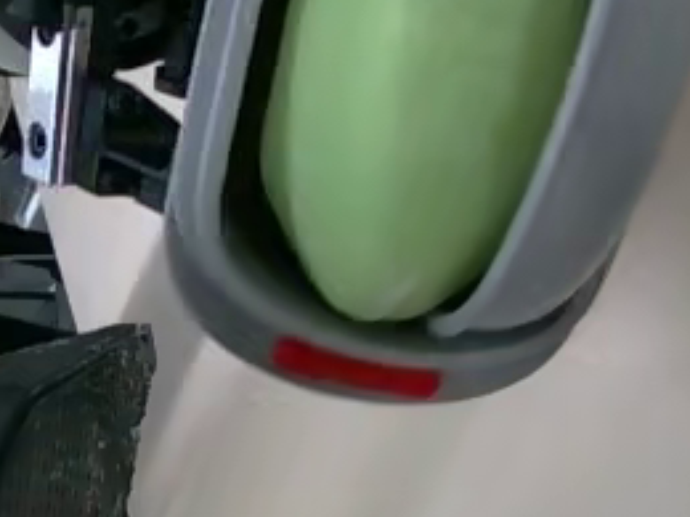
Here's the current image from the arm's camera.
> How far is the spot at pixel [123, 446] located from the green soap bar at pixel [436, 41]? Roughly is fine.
5 cm
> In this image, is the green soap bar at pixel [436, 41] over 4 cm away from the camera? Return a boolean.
True
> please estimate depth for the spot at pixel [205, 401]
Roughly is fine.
30 cm
